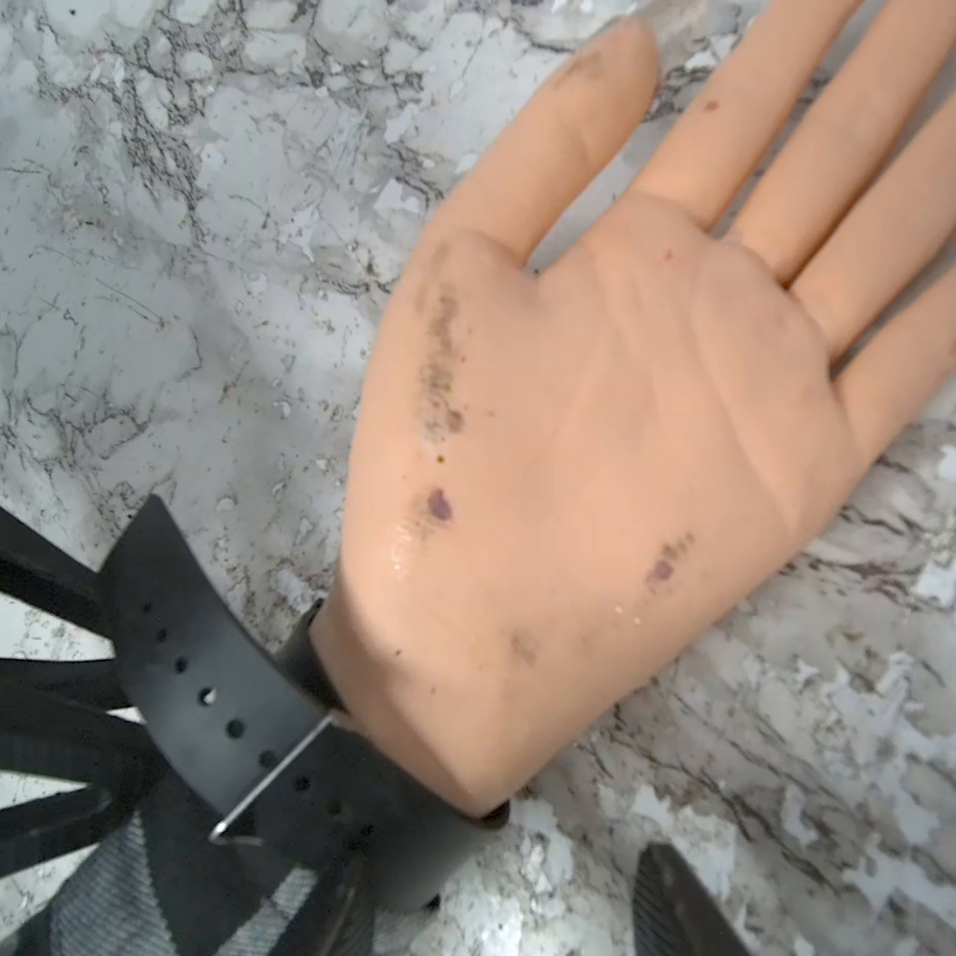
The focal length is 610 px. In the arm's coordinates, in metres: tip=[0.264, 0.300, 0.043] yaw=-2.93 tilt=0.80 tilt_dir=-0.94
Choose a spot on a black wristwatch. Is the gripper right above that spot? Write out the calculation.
Black wristwatch: pixel (245, 715)
Going straight down, the gripper lands at: (560, 840)
Error right in the image ≈ -0.032 m
Error up in the image ≈ 0.024 m
Image right, in the arm's axes = (cos(yaw), sin(yaw)) = (cos(-2.93), sin(-2.93)) = (-0.978, -0.210)
Image up, in the arm's axes = (-sin(yaw), cos(yaw)) = (0.210, -0.978)
Move = error right * image right + error up * image up = -0.032 * (-0.978, -0.210) + 0.024 * (0.210, -0.978) = (0.036, -0.017) m
Goal = tip + move = (0.264, 0.300) + (0.036, -0.017) = (0.300, 0.283) m
Distance to move = sqrt(0.036^2 + (-0.017)^2) = 0.040 m
Lined up (within 0.02 m)? 0.040 >= 0.02, so no
